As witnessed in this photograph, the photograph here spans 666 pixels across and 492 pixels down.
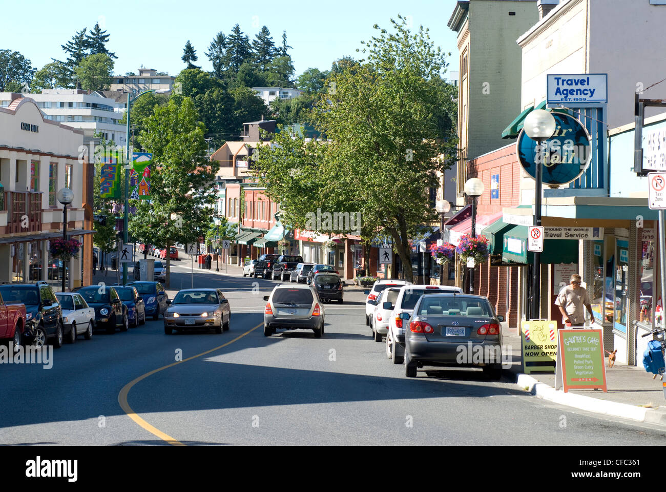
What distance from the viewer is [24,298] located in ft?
68.6

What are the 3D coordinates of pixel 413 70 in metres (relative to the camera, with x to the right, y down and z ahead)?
(4.15, -9.05, 43.03)

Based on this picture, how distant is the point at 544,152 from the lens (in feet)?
61.0

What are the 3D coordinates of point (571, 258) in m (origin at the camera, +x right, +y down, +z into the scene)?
(6.26, 0.32, 21.77)

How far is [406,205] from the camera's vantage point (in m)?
42.3

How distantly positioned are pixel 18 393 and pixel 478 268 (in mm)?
25244

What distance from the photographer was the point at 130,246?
40656 mm

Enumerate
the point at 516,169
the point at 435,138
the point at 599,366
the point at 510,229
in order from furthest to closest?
the point at 435,138
the point at 516,169
the point at 510,229
the point at 599,366

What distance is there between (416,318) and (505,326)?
14854 mm

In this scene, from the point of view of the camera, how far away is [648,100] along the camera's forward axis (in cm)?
1479

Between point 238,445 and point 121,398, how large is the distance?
390 cm

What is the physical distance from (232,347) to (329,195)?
27.4 meters

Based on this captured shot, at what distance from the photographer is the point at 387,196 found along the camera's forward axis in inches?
1646

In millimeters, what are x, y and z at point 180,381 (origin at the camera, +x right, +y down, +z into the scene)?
(-2612, 2322, 14250)

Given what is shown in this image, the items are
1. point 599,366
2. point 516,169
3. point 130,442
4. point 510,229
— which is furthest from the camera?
point 516,169

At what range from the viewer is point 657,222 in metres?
15.5

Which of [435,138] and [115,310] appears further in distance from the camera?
[435,138]

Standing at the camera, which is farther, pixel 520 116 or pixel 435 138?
pixel 435 138

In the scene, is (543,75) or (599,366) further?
(543,75)

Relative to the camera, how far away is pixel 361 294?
5303 cm

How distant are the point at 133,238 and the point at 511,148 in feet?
125

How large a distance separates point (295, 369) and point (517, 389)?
4438mm

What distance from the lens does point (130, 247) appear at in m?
40.7
